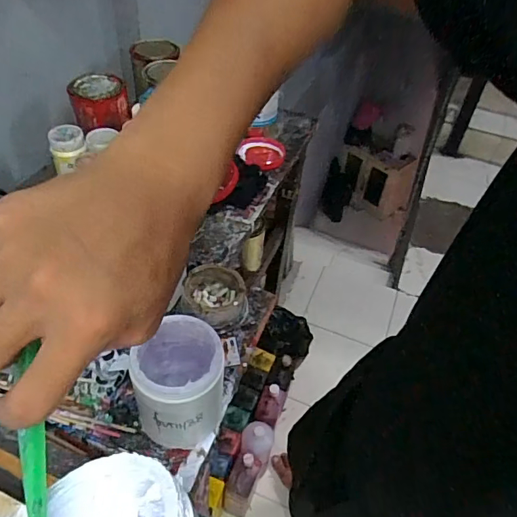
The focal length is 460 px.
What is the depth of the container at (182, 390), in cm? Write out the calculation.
Endpoints: (178, 315), (178, 449)
True size: about 15.8 cm
Apparent size = 449 - 315 = 134 px
Depth = focal length * true size / apparent size = 460 * 15.8 / 134 = 54.2 cm
